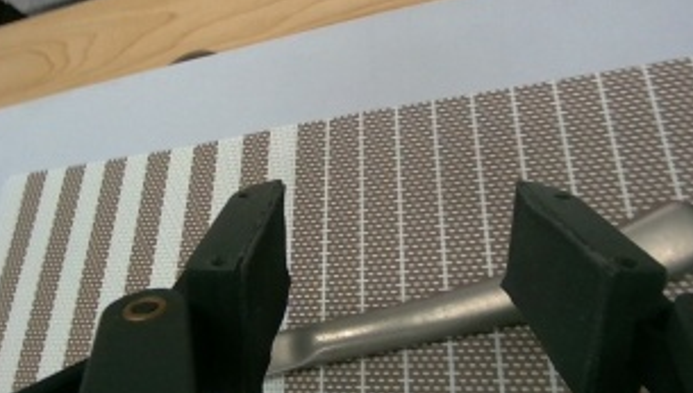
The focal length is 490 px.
(1) What distance separates pixel <326, 307> from the camera? A rough figure will do. Tell me briefly.
Solution: Pixel <326, 307> has a depth from the camera of 16 centimetres.
(2) Where along the depth axis is pixel <630, 203>, counting from the camera? A rough figure will do. Tell me briefly.
Solution: Pixel <630, 203> is at a depth of 14 centimetres.
(3) How much distance separates the camera from the striped placemat seen at <421, 162>? A rough figure will do. Answer in a sentence.
Solution: The depth of the striped placemat seen at <421, 162> is 16 centimetres.
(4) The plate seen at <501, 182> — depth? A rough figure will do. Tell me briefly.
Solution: The camera can't see the plate from here.
